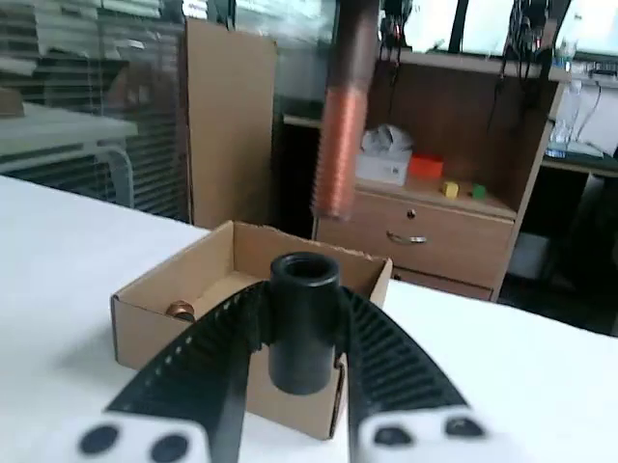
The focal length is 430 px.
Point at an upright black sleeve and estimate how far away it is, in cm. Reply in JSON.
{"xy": [303, 324], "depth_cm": 12.2}
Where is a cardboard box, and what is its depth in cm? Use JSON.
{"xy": [144, 328], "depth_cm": 26.8}
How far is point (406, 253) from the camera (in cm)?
118.6
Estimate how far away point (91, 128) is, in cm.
101.5
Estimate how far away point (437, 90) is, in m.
1.264
